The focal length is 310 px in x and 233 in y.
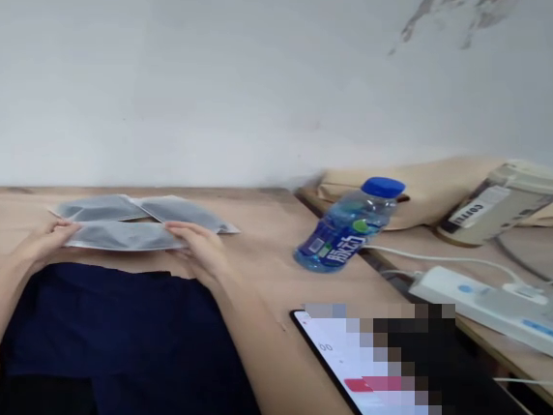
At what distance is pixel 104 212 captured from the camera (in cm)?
50.5

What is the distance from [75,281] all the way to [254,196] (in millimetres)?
486

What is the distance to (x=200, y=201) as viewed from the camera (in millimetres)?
675

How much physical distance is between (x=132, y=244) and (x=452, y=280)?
0.458 meters

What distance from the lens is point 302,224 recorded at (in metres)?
0.725

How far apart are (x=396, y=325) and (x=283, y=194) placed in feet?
1.324

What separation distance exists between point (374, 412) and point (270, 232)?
1.136 feet

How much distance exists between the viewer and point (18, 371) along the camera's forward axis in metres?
0.255

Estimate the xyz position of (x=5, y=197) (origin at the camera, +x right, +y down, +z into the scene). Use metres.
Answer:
(-0.509, -0.029, 0.480)

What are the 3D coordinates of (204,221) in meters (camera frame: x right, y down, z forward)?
(-0.112, 0.033, 0.575)

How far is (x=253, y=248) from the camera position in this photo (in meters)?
0.606

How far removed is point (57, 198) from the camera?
52.4cm

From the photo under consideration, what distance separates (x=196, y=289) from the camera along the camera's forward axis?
0.454 metres

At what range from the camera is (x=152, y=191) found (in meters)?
0.665

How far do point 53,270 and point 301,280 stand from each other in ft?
1.234

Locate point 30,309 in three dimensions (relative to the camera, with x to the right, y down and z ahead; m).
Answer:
(-0.279, 0.176, 0.305)

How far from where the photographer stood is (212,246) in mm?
406
